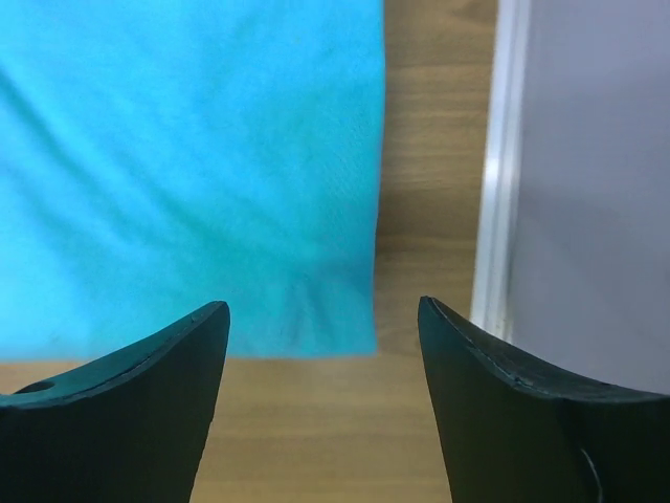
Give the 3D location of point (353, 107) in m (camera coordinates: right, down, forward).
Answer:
(0.007, -0.065, 0.182)

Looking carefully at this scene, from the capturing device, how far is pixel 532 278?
0.22 m

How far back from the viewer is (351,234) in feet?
0.63

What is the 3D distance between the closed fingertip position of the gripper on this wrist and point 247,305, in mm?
58

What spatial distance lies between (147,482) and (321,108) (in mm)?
151

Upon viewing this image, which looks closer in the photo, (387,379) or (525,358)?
(525,358)

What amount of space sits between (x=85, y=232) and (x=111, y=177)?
0.03 meters

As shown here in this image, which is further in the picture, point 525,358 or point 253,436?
point 253,436

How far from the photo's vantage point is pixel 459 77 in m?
0.20

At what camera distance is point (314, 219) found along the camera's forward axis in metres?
0.19

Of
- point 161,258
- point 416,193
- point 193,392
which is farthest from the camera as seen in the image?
point 416,193

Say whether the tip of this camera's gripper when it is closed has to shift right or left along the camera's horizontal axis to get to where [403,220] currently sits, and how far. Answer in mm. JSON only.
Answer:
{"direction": "right", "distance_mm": 40}

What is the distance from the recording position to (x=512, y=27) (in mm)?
199

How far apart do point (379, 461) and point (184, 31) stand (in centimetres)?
25.0

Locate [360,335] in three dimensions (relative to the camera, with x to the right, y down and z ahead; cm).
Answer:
(1.1, 4.0, 20.2)

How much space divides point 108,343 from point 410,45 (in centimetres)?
20.2

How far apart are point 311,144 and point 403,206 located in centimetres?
6.0

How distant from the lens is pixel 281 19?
175mm

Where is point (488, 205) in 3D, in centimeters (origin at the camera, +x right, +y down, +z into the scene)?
(7.9, -2.5, 21.6)

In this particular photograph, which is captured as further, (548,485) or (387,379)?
(387,379)

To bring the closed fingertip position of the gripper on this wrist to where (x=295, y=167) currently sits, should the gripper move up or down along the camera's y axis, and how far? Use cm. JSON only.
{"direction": "up", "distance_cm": 5.8}

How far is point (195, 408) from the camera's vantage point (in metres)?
0.11

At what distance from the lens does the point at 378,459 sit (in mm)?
248

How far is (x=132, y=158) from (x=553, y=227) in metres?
0.20

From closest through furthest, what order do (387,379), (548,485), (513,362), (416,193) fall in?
(548,485) < (513,362) < (416,193) < (387,379)

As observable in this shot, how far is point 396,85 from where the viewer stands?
201mm

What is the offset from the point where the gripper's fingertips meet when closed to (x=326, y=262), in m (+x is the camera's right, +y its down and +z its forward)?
(0.000, -0.016, 0.044)
